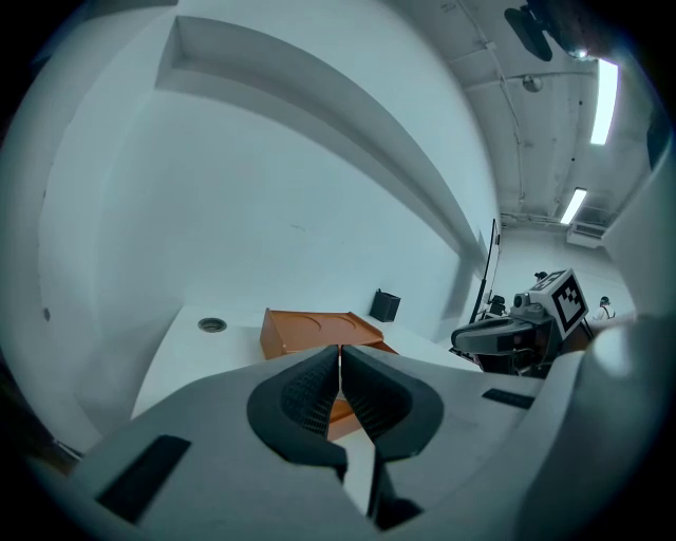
<question>Estimate depth: the spot at pixel (x=274, y=199).</question>
<answer>~42.3 cm</answer>
<question>Estimate depth: the orange box at (x=311, y=328).</question>
<answer>~33.3 cm</answer>
<question>Estimate depth: the spot at pixel (x=438, y=339).</question>
<answer>~163.0 cm</answer>
<question>Estimate depth: the spot at pixel (x=196, y=301).</question>
<answer>~35.6 cm</answer>
<question>Estimate depth: the spot at pixel (x=251, y=268).</question>
<answer>~43.1 cm</answer>
<question>Estimate depth: the spot at pixel (x=329, y=125).</question>
<answer>~45.0 cm</answer>
<question>How far away does the spot at pixel (x=431, y=135) sit from the point where this was shot?</question>
<answer>~55.5 cm</answer>
<question>distance from the spot at pixel (x=431, y=135) to the orange box at (x=311, y=328)?</question>
<answer>~93.5 cm</answer>
